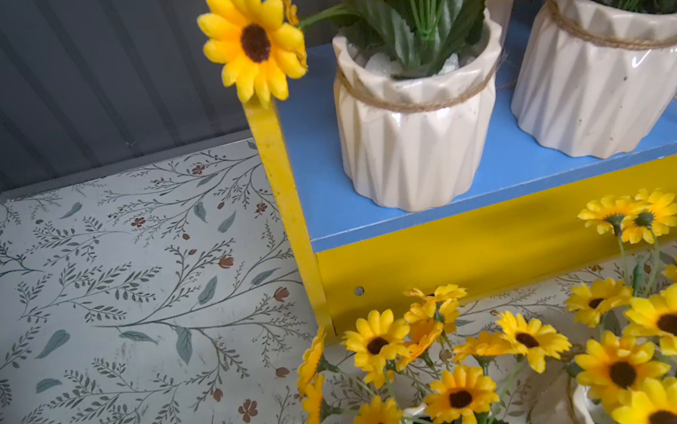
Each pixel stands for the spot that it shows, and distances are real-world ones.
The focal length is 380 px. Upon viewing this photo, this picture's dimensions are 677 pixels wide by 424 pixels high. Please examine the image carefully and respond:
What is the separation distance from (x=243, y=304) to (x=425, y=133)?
0.838 feet

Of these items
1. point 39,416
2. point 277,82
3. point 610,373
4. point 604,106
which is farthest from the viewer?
point 39,416

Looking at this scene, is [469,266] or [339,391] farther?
[469,266]

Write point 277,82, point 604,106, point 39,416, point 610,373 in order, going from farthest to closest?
point 39,416, point 604,106, point 610,373, point 277,82

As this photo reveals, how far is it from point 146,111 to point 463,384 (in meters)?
0.500

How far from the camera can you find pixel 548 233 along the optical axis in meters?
0.377

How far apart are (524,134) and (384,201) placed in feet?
0.377

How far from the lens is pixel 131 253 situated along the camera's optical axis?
1.404ft

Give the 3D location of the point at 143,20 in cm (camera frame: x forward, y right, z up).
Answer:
(45.9, -21.2, 19.1)

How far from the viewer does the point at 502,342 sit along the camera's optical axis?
0.629ft

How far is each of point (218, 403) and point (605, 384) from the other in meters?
0.282

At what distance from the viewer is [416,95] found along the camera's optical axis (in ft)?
0.602

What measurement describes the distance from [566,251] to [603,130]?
167 millimetres

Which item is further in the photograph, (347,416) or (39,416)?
(39,416)

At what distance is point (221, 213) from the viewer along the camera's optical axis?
0.451 metres

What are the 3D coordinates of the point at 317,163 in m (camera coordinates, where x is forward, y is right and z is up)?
(0.271, -0.013, 0.029)

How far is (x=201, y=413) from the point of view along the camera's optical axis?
0.312 meters

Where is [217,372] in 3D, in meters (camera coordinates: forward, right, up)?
(0.333, -0.107, -0.134)

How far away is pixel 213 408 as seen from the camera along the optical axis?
1.027 ft

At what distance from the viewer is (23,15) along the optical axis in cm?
43.0

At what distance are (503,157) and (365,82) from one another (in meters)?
0.121

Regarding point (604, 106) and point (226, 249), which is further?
point (226, 249)

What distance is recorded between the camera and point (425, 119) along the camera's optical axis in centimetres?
19.1
